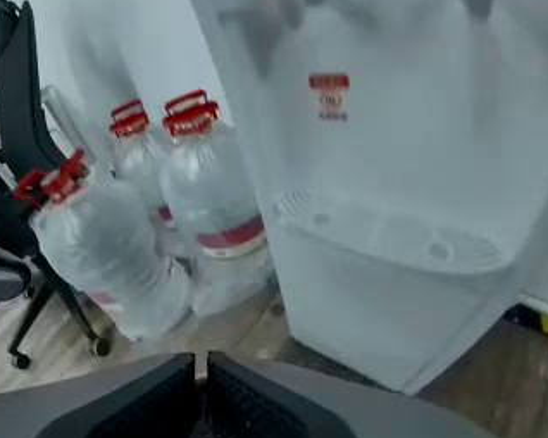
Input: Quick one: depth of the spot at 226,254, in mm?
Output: Depth: 627 mm.
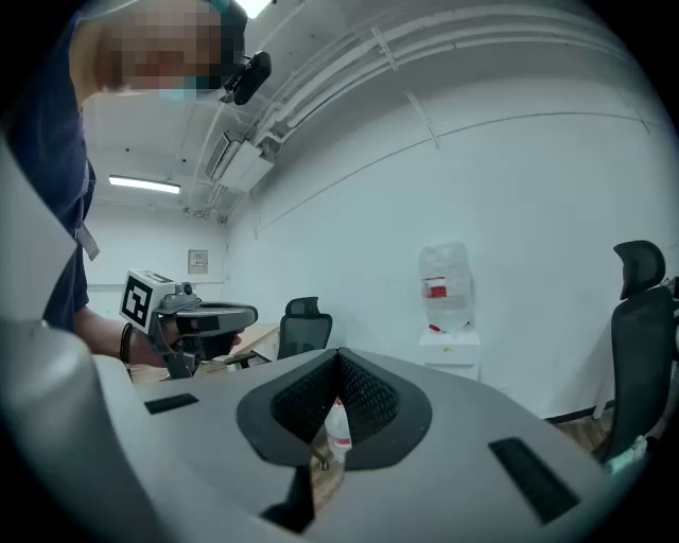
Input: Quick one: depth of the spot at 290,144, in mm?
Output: Depth: 2082 mm.
